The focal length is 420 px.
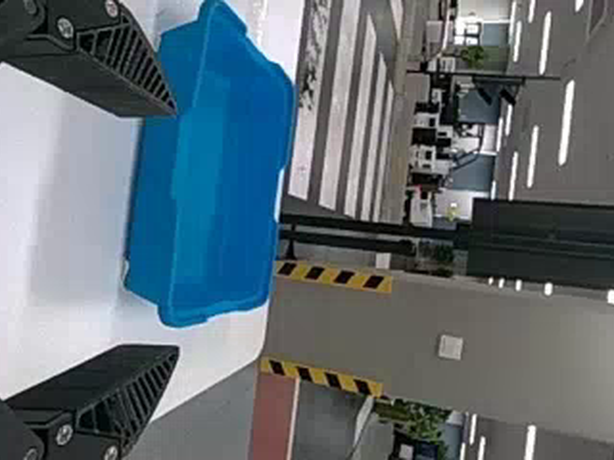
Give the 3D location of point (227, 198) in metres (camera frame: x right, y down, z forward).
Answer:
(-0.111, -0.045, 0.595)

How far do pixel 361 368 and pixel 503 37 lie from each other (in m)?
7.380

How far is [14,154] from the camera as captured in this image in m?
0.316

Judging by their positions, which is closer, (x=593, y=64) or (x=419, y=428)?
(x=593, y=64)

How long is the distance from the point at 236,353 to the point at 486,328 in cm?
200.7

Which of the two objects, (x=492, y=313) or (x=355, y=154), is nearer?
(x=492, y=313)

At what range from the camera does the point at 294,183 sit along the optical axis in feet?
9.879

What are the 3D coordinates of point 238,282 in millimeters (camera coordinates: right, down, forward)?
(-95, 74, 594)

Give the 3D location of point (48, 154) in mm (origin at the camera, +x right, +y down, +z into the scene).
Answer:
(-206, -61, 342)

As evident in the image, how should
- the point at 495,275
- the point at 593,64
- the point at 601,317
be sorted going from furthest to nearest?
the point at 593,64
the point at 601,317
the point at 495,275

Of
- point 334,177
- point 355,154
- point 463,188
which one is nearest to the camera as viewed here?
point 334,177

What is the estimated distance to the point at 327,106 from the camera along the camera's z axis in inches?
136.05

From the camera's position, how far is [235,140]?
0.595m

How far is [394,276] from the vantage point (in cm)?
252.4

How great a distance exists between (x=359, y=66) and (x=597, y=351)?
329.9 cm

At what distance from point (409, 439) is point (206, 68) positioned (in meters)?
9.225

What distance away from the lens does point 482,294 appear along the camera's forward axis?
233.5 centimetres

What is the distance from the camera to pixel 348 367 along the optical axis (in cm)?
256.8

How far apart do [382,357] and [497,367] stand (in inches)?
25.75

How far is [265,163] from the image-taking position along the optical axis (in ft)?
1.969

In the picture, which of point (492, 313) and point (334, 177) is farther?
point (334, 177)

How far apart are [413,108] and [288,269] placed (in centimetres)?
562.3

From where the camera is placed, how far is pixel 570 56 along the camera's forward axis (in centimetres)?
584.8
